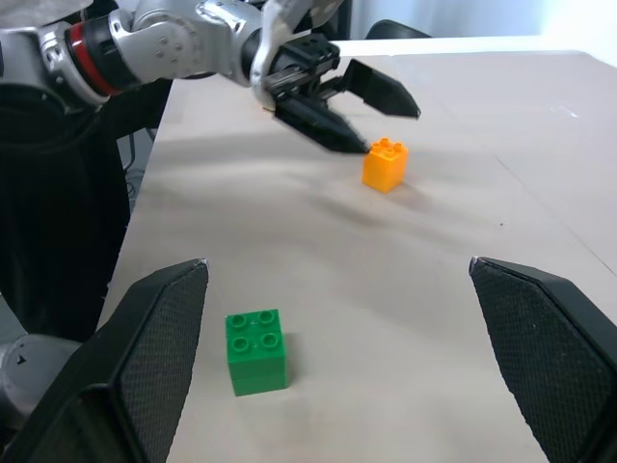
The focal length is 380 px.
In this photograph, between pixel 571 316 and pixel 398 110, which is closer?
pixel 571 316

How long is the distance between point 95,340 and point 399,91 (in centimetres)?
29.2

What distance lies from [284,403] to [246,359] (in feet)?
0.132

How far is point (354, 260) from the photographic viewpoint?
292 millimetres

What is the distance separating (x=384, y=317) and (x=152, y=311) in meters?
0.203

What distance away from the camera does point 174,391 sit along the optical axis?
76 mm

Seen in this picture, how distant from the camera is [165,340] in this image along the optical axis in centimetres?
7.3

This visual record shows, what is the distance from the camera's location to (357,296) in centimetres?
26.4

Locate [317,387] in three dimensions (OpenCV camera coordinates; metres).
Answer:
(0.008, 0.089, 0.217)

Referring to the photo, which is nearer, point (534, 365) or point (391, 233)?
point (534, 365)

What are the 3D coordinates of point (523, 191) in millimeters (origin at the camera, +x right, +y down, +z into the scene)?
(208, -37, 359)

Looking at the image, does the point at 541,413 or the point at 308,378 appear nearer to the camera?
the point at 541,413

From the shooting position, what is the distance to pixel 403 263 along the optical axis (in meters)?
0.289

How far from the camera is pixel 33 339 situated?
0.375m

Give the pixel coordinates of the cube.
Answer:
[385, 164]

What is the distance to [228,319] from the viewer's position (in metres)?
0.208

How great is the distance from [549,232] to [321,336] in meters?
0.216

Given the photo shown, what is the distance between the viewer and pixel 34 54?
0.281 meters
